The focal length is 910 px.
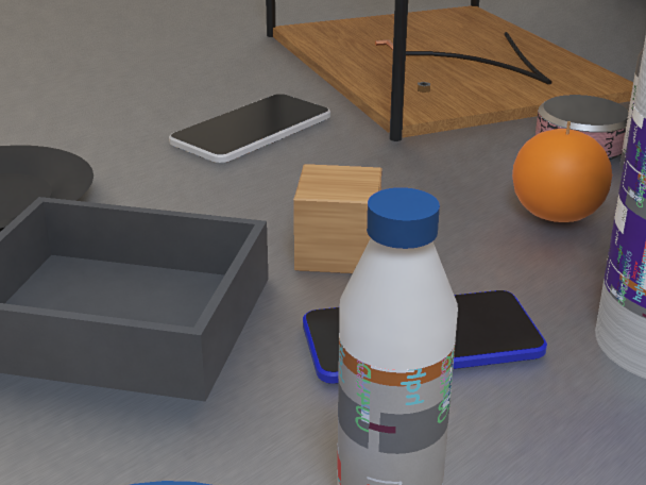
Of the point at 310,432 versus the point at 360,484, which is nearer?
the point at 360,484

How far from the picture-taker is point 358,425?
41.1 cm

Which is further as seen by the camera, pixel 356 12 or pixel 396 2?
pixel 356 12

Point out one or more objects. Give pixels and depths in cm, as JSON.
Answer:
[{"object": "phone", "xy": [249, 128], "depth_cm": 85.1}, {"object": "plate", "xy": [0, 184], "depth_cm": 75.4}, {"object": "tray", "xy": [108, 282], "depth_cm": 62.6}]

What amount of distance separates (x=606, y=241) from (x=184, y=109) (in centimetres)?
44.4

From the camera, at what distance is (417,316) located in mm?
379

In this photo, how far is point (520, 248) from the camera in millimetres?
673

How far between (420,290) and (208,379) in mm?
188

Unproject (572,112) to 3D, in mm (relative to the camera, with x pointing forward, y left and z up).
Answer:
(818, -227, 118)

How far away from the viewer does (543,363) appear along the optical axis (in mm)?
551

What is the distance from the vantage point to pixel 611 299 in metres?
0.54

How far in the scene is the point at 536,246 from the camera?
676mm

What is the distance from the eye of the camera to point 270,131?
33.24 inches

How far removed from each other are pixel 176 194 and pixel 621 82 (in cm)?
50.2

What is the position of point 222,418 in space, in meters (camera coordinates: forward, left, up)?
(0.509, 0.055, -0.097)

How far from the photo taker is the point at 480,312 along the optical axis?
585mm

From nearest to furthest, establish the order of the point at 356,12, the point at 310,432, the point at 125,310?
the point at 310,432
the point at 125,310
the point at 356,12

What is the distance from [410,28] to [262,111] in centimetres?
32.3
